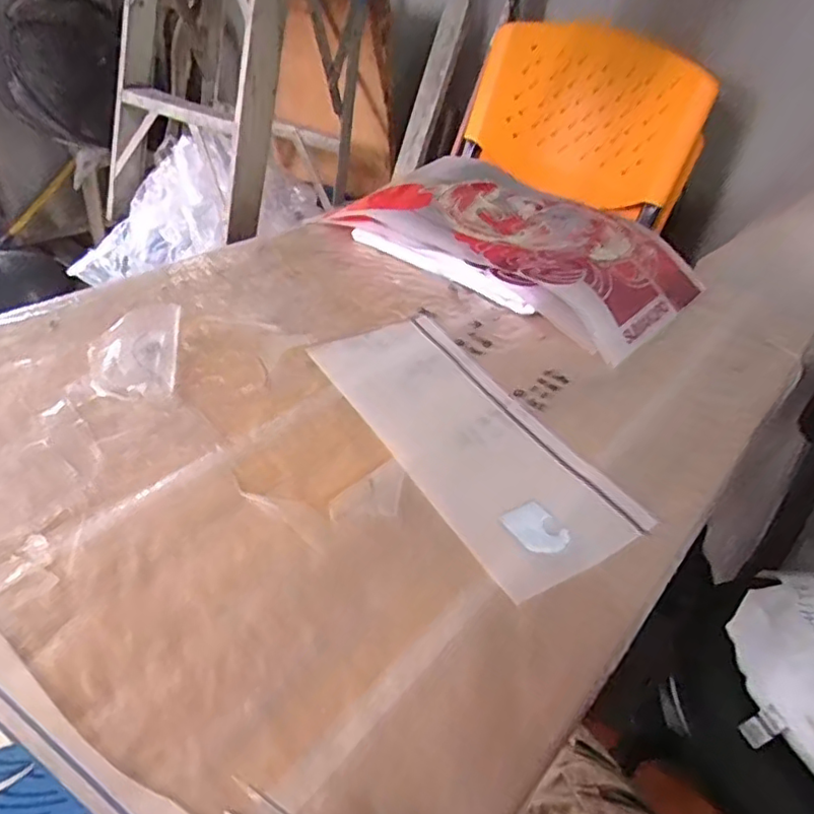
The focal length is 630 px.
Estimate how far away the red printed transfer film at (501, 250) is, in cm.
75.7
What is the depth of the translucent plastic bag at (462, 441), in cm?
50.6
